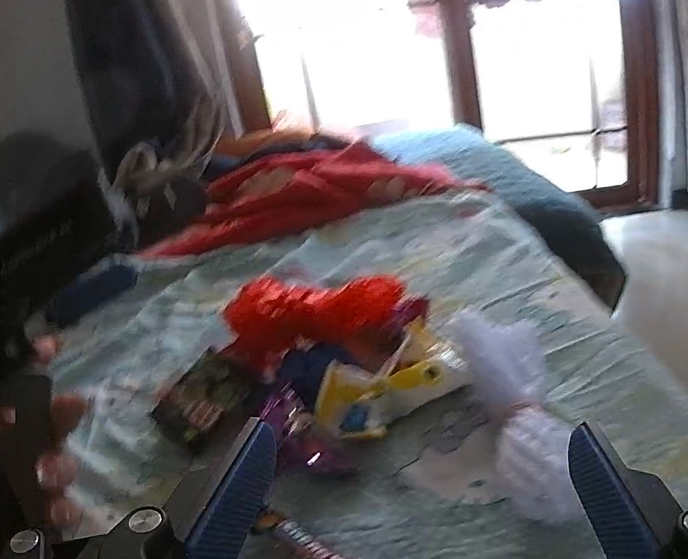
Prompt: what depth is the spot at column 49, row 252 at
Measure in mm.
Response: 127 mm

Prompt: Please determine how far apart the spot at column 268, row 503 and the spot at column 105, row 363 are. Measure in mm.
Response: 297 mm

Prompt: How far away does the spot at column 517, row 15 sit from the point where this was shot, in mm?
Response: 1537 mm

